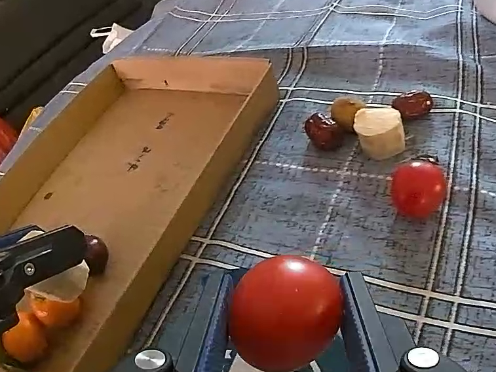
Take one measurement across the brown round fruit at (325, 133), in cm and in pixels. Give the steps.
Real size ~ 3.0 cm
Edges: (306, 119), (341, 145)
Apparent size = sqrt((341 - 306)**2 + (145 - 119)**2) = 44 px
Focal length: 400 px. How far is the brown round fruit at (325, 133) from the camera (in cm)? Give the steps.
Distance from the camera = focal length * real size / apparent size = 400 * 3.0 / 44 = 27.3 cm
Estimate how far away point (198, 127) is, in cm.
33.4
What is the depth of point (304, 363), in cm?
10.8
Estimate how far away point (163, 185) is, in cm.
29.7
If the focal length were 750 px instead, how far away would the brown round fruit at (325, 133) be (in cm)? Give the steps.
Distance from the camera = focal length * real size / apparent size = 750 * 3.0 / 44 = 51.1 cm
